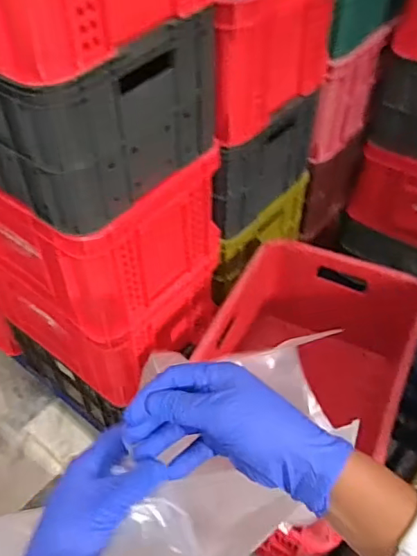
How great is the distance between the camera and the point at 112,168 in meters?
0.75

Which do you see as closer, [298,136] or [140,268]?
[140,268]

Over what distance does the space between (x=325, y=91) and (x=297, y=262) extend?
37.3 cm

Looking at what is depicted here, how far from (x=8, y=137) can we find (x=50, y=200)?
0.333ft

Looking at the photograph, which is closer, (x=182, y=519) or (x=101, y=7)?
(x=182, y=519)

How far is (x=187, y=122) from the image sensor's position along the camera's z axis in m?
0.85

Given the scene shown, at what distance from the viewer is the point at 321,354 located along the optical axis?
1.18m

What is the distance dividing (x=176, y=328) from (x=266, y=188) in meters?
0.36

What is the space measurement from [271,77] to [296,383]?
0.60 metres

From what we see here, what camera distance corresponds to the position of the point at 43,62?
590mm

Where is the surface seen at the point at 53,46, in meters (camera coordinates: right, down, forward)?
(-0.176, -0.261, 0.589)

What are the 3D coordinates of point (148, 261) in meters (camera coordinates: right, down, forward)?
(-0.109, -0.029, 0.930)

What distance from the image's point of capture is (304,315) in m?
1.22

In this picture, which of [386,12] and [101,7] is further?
[386,12]

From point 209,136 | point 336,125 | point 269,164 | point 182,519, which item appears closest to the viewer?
point 182,519

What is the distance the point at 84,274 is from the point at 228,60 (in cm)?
41.8

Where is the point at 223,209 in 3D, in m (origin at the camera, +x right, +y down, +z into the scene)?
(0.028, -0.138, 1.080)

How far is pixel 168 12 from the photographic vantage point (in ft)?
2.35

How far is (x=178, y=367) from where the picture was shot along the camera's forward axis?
38.2cm

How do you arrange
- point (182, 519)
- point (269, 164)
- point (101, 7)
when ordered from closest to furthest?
point (182, 519) < point (101, 7) < point (269, 164)

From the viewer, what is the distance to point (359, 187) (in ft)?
5.00

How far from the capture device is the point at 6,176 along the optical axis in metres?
0.82

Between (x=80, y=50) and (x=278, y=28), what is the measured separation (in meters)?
0.44
